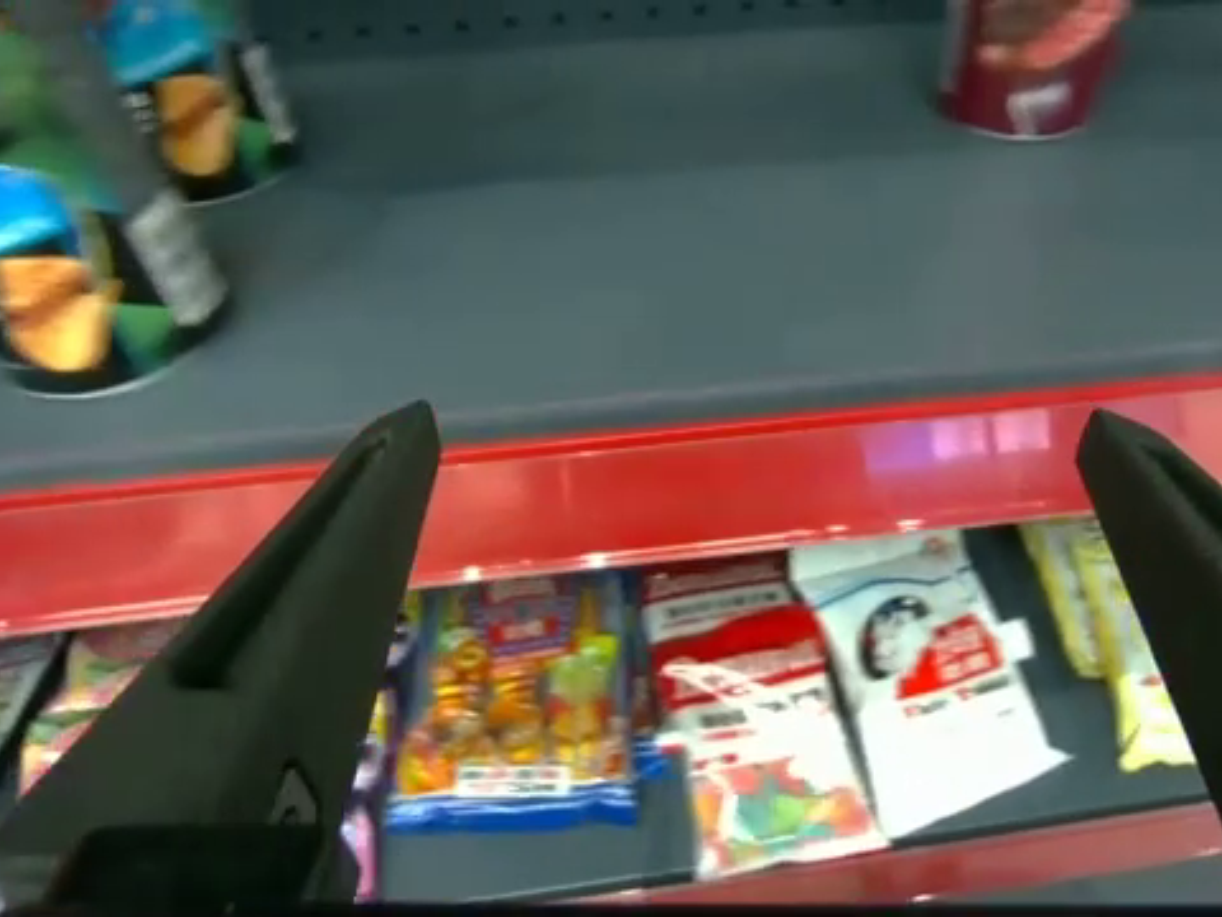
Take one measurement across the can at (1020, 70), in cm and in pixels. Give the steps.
Actual size: about 6.4 cm
Edges: (943, 70), (1108, 70)
Apparent size = 1108 - 943 = 165 px
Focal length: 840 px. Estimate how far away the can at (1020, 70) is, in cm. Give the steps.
Distance = focal length * actual size / apparent size = 840 * 6.4 / 165 = 32.6 cm
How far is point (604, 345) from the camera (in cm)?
25.2
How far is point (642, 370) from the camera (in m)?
0.243
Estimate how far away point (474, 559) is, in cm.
23.5
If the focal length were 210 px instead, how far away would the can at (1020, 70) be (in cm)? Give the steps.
Distance = focal length * actual size / apparent size = 210 * 6.4 / 165 = 8.1 cm
